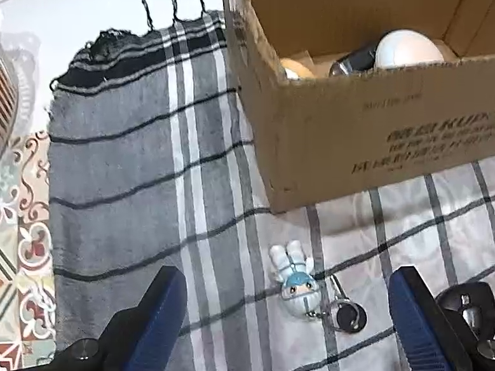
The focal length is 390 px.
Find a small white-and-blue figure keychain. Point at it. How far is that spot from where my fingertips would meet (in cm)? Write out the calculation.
Where the fingertips would meet: at (286, 276), depth ≈ 13.1 cm
Small white-and-blue figure keychain: at (300, 291), depth ≈ 24.3 cm
Forward = object depth − fingertip depth = 24.3 − 13.1 = 11.2 cm
Right of the fingertips ≈ 0.9 cm
Down from the fingertips ≈ 4.0 cm
Straight-line distance = √(forward² + right² + down²) = √(11.2² + 0.9² + 4.0²) = 11.9 cm
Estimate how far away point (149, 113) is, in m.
0.327
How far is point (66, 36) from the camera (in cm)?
37.6
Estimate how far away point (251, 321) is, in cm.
24.6
